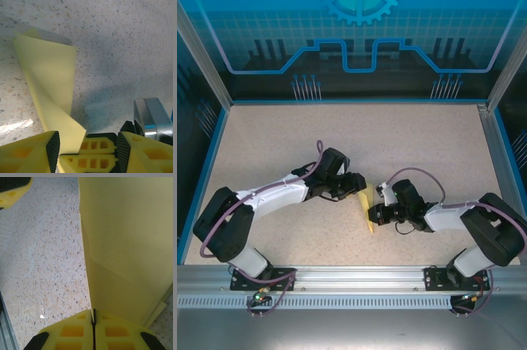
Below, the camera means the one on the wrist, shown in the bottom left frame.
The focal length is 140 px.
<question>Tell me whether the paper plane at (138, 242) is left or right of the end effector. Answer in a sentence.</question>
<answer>Relative to the end effector, the paper plane at (138, 242) falls on the right.</answer>
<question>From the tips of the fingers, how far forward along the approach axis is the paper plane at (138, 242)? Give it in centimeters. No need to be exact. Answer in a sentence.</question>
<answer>The axial distance from the jaws to the paper plane at (138, 242) is 3 centimeters.</answer>
